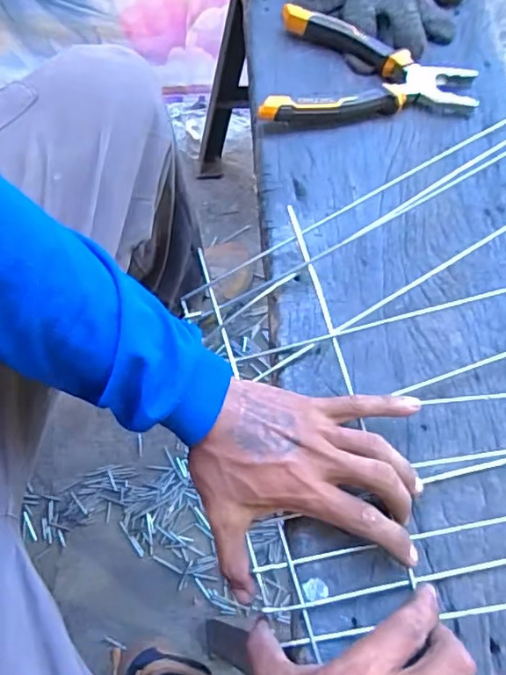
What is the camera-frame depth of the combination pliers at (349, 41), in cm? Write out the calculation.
Edge pixels: (283, 26), (478, 74)
Physical span across the line of sight ≈ 18.4 cm
Apparent span = sqrt((478 - 283)^2 + (74 - 26)^2) = 201 px
Focal length ≈ 560 px
Distance = focal length * physical span / apparent span = 560 * 18.4 / 201 = 51.3 cm
